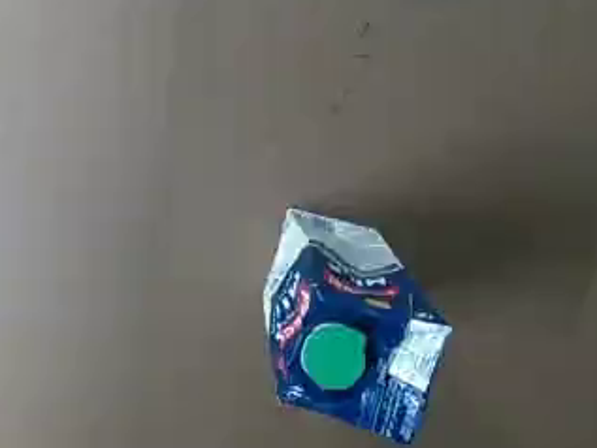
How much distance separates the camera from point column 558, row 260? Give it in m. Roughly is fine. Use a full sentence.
The range from the camera to point column 558, row 260 is 0.58 m.
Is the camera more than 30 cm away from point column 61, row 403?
yes
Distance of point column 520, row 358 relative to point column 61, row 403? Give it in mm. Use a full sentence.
The real-world distance between point column 61, row 403 and point column 520, row 358 is approximately 363 mm.
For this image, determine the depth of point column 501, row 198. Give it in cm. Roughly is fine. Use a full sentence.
The camera is separated from point column 501, row 198 by 57 cm.
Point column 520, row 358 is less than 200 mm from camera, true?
no
